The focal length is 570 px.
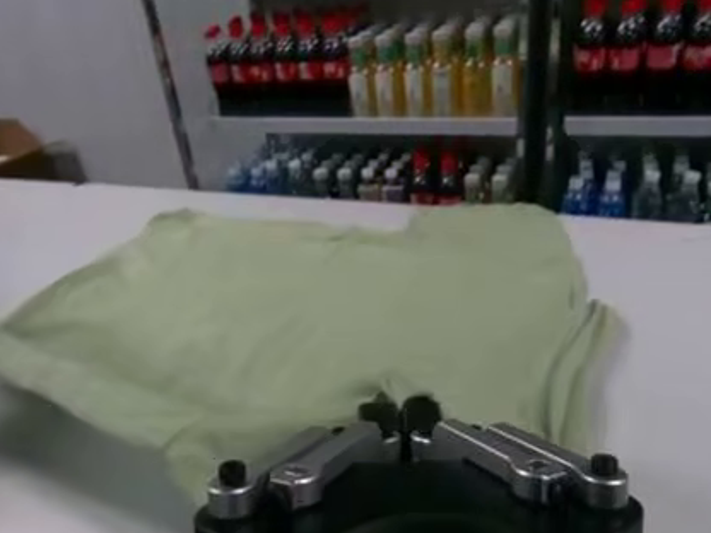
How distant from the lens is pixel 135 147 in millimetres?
2661

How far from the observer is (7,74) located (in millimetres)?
2748

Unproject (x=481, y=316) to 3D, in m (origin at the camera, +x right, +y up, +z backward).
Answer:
(0.113, -0.046, -0.503)

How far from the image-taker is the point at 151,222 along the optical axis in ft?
2.509

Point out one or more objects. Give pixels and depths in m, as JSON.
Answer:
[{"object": "shirt", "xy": [310, 303], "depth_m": 0.561}]

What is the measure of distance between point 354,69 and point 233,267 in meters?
0.952

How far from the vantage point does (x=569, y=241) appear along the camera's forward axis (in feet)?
1.962

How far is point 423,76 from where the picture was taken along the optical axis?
1.378m

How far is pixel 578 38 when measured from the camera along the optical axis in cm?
119.6

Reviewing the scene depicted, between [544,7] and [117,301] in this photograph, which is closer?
[117,301]

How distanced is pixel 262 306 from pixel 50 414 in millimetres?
201

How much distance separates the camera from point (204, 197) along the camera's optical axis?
85.0 centimetres

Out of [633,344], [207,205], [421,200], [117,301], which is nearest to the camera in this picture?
[633,344]

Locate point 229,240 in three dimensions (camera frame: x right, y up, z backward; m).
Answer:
(-0.152, 0.031, -0.700)

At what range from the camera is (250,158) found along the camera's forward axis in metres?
1.796

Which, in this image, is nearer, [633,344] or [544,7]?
[633,344]

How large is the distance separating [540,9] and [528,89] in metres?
0.153

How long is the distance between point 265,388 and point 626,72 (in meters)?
1.117
